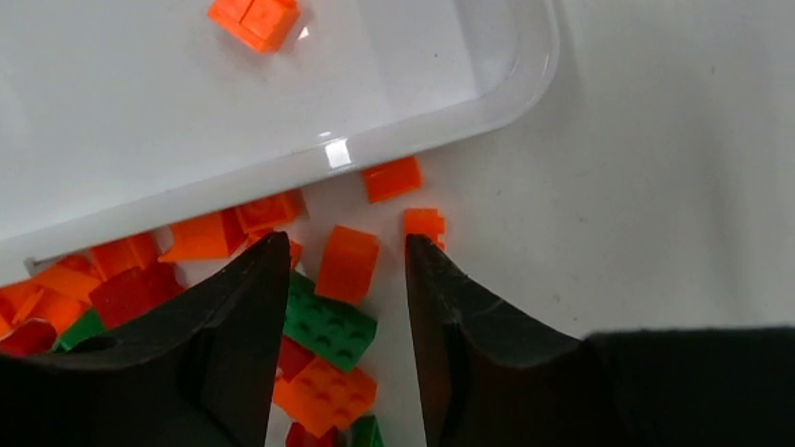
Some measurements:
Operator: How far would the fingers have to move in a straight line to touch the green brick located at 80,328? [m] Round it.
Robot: ~0.09 m
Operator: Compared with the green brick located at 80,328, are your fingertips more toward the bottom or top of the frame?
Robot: top
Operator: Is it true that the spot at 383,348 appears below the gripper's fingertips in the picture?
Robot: yes
